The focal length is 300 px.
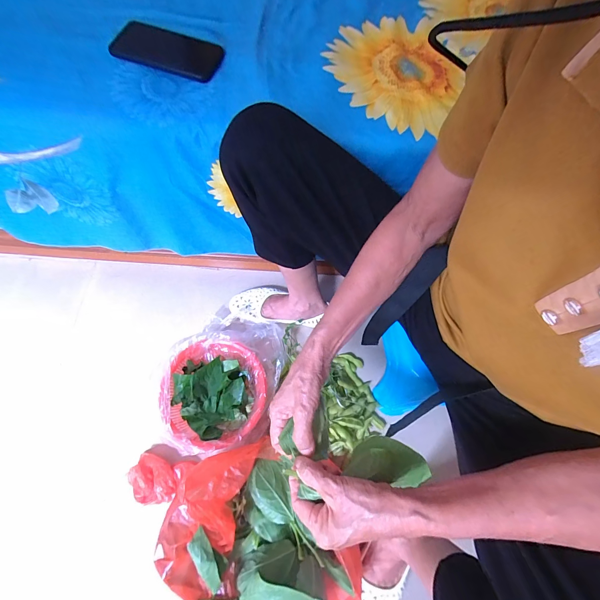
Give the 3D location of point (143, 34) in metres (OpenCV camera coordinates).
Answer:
(-0.241, -0.408, 0.457)

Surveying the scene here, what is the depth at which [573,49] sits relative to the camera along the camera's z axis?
0.17m

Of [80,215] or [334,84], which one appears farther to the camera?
[80,215]

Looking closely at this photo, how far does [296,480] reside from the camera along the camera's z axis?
1.055 feet

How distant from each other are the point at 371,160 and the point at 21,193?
575 mm

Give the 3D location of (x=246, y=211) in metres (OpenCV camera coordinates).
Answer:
(-0.074, -0.121, 0.410)

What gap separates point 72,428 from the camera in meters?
0.67

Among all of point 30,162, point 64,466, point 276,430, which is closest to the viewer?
point 276,430

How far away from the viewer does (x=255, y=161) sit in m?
0.35

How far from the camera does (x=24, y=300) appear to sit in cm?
67.7

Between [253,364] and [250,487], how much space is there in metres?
0.21

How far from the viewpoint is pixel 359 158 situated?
428 mm

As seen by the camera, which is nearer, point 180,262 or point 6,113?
point 6,113

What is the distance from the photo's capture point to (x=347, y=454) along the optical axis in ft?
1.95

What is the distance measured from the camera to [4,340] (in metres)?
0.67

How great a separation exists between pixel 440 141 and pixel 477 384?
26.9 centimetres

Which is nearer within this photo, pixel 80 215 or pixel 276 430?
pixel 276 430

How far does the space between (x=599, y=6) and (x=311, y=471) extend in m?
0.36

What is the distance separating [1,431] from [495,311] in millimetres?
956

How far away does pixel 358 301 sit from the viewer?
0.35 meters

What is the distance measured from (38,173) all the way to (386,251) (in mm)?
544

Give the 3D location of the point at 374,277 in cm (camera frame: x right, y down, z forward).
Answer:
(8.7, -2.7, 35.5)

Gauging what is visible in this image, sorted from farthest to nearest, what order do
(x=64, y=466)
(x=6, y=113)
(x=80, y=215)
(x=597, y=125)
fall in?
(x=64, y=466) → (x=80, y=215) → (x=6, y=113) → (x=597, y=125)
